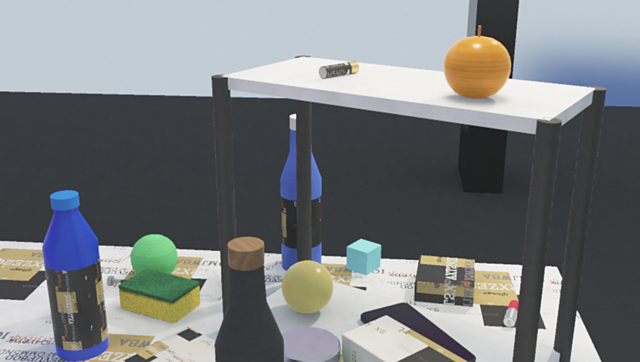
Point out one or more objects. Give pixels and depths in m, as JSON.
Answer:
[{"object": "cube", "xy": [363, 256], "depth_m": 1.043}, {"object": "sponge", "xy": [159, 295], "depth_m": 0.916}, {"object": "battery", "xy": [511, 314], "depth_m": 0.914}]

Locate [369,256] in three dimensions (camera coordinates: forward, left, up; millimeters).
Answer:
(1044, -72, -110)

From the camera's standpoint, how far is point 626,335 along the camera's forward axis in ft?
7.32

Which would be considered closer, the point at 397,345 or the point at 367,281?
the point at 397,345

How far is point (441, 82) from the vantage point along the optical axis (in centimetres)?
76.4

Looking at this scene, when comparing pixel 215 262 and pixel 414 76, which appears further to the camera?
pixel 215 262

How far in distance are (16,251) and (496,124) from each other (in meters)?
0.82

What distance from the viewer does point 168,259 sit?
100.7 centimetres

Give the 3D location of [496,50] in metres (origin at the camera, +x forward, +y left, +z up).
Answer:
(0.659, -0.163, 0.120)

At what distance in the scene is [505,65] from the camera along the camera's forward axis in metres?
0.66

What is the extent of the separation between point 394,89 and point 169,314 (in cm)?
42.0

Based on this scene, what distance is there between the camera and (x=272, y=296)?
96.0 centimetres

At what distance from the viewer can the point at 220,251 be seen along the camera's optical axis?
0.86 m

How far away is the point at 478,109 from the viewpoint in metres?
0.65

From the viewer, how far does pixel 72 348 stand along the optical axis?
32.70 inches

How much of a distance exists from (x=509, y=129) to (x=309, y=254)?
446 mm

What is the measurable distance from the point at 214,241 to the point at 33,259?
1813 mm

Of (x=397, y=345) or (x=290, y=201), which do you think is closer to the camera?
(x=397, y=345)
